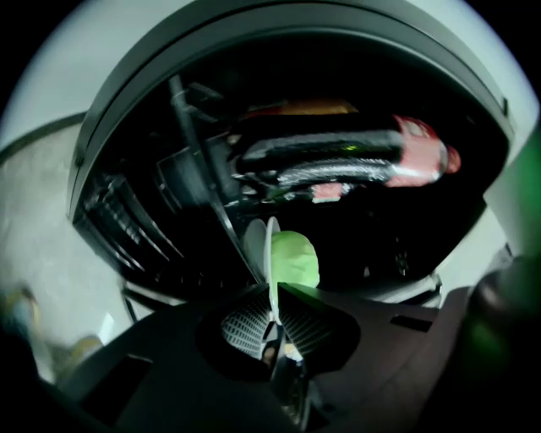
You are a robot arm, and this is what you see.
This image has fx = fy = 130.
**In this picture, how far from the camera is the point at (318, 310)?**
The estimated depth of the point at (318, 310) from the camera is 5.3 centimetres.

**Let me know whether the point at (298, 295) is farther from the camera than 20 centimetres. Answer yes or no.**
No

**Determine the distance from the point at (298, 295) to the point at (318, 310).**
Taking depth into account, the point at (298, 295) and the point at (318, 310) are 2.0 centimetres apart.

